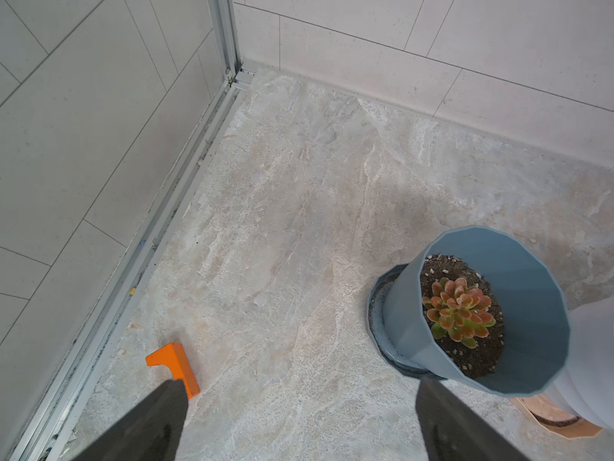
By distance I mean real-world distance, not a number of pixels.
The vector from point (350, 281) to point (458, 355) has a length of 142 mm.
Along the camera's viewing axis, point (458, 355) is 257 mm out.
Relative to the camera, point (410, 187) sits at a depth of 418 mm.
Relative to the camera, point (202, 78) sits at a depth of 454 mm.
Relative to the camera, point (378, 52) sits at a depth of 444 mm.
